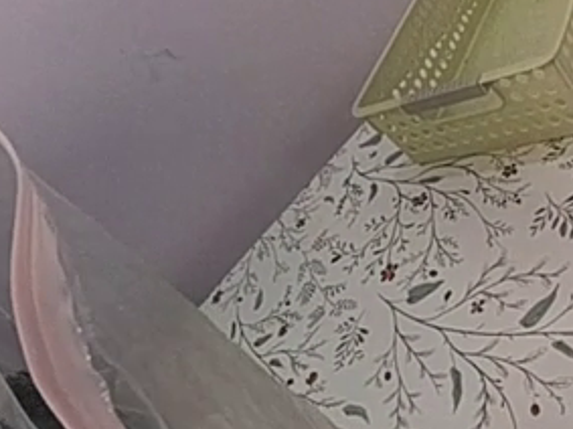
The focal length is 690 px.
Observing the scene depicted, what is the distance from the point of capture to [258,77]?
770 mm

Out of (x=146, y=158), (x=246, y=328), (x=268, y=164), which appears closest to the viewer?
(x=246, y=328)

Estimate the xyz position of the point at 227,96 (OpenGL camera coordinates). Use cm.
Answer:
(-6.5, 13.3, -76.4)

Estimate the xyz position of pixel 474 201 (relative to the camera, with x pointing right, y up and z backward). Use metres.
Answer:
(0.148, 0.012, -0.531)

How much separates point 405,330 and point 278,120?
369 mm

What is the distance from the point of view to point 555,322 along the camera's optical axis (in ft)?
1.290

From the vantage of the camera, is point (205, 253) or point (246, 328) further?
point (205, 253)

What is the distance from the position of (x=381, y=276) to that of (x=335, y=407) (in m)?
0.120

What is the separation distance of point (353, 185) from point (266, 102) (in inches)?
6.35

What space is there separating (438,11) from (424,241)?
0.880 ft

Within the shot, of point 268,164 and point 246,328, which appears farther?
point 268,164

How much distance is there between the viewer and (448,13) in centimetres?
68.3

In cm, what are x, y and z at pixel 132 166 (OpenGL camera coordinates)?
(-16.9, 5.4, -74.9)

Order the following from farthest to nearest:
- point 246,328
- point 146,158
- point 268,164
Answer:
point 268,164, point 146,158, point 246,328

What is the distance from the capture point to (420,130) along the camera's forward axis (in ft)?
1.866

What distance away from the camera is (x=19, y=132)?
0.697 meters

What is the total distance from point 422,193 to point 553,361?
0.792 feet

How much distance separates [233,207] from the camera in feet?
2.620

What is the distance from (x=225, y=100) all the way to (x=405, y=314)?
0.366m

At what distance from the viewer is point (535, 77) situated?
0.454 meters

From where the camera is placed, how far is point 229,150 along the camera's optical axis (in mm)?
781

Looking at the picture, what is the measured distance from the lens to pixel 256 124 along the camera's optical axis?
0.784 metres
